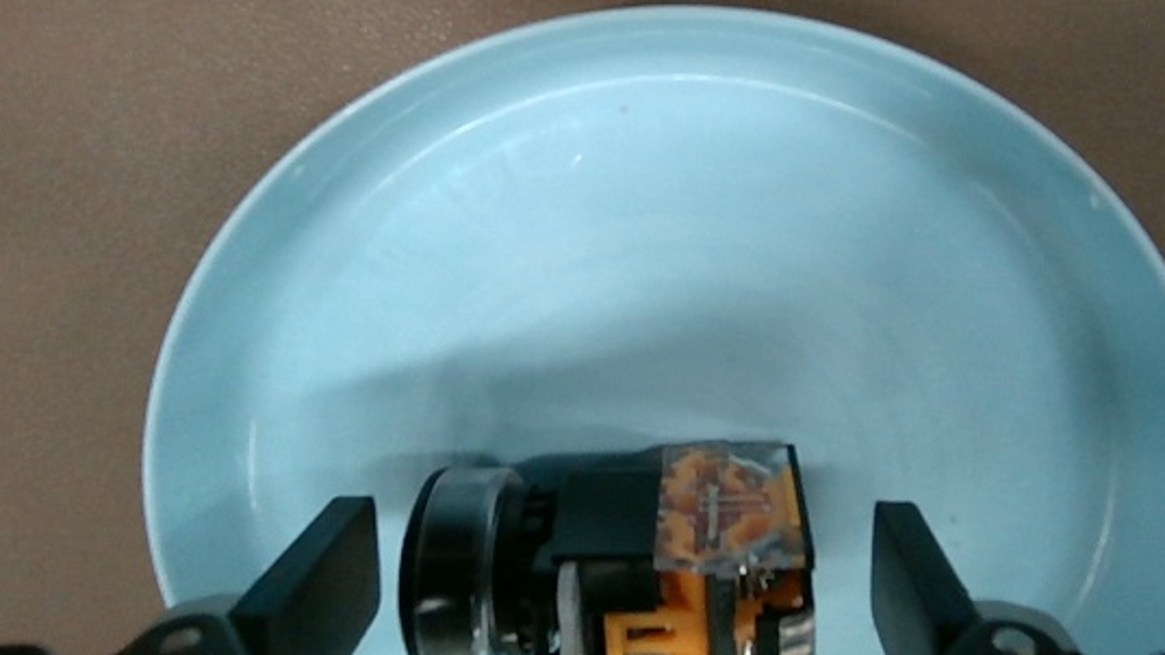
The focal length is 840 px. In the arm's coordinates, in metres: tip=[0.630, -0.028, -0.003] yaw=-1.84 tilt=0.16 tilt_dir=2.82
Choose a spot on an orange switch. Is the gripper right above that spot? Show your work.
Orange switch: pixel (671, 580)
Going straight down, the gripper lands at: (624, 546)
Offset right in the picture ≈ 0.010 m
Offset up in the picture ≈ 0.015 m (as if seen from straight overhead; perspective puts the point's pixel below the landing spot)
Picture right, in the arm's axes = (cos(yaw), sin(yaw)) = (cos(-1.84), sin(-1.84)) = (-0.266, -0.964)
Picture up, in the arm's axes = (-sin(yaw), cos(yaw)) = (0.964, -0.266)
Move = offset right × picture right + offset up × picture up = 0.010 × (-0.266, -0.964) + 0.015 × (0.964, -0.266) = (0.012, -0.014) m
New position = tip + move = (0.630, -0.028) + (0.012, -0.014) = (0.642, -0.042) m
Distance to move = √(0.012² + (-0.014)²) = 0.018 m
Lined up (within 0.02 m)? 0.018 < 0.02, so yes
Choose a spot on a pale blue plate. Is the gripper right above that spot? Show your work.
Pale blue plate: pixel (693, 198)
Going straight down, the gripper lands at: (624, 546)
Offset right in the picture ≈ 0.015 m
Offset up in the picture ≈ 0.070 m
Picture right, in the arm's axes = (cos(yaw), sin(yaw)) = (cos(-1.84), sin(-1.84)) = (-0.266, -0.964)
Picture up, in the arm's axes = (-sin(yaw), cos(yaw)) = (0.964, -0.266)
Move = offset right × picture right + offset up × picture up = 0.015 × (-0.266, -0.964) + 0.070 × (0.964, -0.266) = (0.063, -0.033) m
New position = tip + move = (0.630, -0.028) + (0.063, -0.033) = (0.693, -0.061) m
Distance to move = √(0.063² + (-0.033)²) = 0.071 m
Lined up (within 0.02 m)? 0.071 ≥ 0.02, so no
